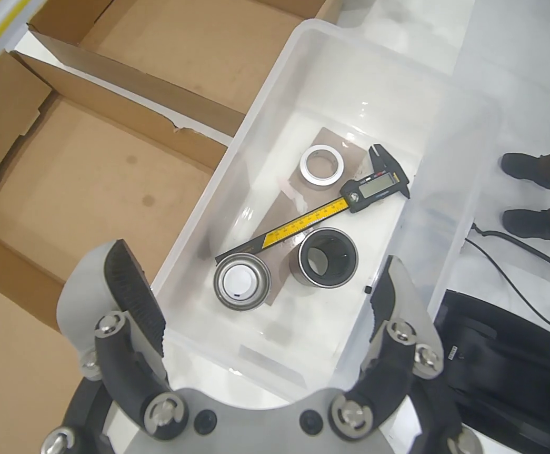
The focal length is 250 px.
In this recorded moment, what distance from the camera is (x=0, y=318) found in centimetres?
19.5

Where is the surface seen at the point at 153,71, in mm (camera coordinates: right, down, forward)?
(-160, -205, 325)

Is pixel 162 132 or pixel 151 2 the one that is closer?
pixel 162 132

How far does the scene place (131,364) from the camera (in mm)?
68

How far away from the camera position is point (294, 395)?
17.0 centimetres

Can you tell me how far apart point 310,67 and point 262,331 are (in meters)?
0.281

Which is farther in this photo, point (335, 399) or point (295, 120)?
point (295, 120)

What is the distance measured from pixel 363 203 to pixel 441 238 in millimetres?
88

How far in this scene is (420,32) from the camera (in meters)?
0.358

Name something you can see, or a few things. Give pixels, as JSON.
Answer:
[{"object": "clear bin", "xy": [295, 43]}]

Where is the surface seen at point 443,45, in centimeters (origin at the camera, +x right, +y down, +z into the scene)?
(23.2, -25.0, 35.6)

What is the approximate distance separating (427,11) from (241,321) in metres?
0.494

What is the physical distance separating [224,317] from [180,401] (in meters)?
0.216

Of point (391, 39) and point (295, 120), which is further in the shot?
point (391, 39)

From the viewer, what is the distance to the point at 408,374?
2.87 inches

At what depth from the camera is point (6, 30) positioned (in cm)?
129.4

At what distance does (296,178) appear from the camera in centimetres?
30.2

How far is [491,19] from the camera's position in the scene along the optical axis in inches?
50.90
